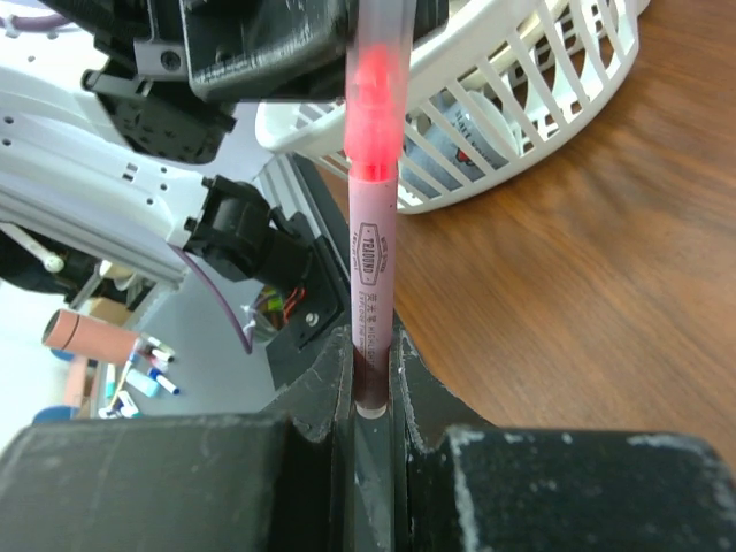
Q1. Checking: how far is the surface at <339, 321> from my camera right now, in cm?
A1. The depth is 46.0 centimeters.

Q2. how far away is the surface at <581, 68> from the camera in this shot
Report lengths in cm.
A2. 38.4 centimeters, roughly.

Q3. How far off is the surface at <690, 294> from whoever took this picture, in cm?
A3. About 26.4 centimeters from the camera.

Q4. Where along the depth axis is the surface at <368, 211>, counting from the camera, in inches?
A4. Estimated at 4.0 inches.

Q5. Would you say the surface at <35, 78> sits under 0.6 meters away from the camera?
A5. yes

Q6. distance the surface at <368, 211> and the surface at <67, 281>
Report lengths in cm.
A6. About 156.9 centimeters, straight-line.

